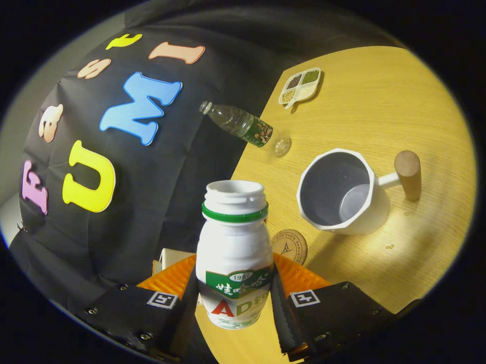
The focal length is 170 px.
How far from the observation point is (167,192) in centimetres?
60.2

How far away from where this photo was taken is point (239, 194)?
0.291ft

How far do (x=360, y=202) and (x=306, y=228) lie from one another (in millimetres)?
96

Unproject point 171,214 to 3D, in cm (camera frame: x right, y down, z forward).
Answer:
(-28.7, 15.0, 61.6)

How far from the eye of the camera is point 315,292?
63 mm

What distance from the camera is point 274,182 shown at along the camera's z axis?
351 mm

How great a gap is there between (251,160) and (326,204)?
1.158ft

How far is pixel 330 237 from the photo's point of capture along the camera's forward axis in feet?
0.589

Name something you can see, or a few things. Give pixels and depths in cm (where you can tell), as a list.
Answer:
- clear plastic water bottle (242,125)
- white bottle (234,248): 9.0 cm
- wooden table (389,111)
- round cork coaster (291,246): 22.1 cm
- small white divided dish (300,86): 40.5 cm
- wooden handle (408,174)

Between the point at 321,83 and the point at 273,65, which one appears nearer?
the point at 321,83

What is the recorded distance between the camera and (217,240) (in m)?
0.092

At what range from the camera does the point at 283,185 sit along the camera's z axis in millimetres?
321

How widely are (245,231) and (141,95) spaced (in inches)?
29.81

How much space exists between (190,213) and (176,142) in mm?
333

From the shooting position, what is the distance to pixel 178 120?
0.588 m

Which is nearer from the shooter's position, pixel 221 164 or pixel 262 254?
pixel 262 254

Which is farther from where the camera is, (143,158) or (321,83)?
(143,158)

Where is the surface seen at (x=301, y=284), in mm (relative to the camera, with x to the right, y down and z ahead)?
(38, 74, 81)
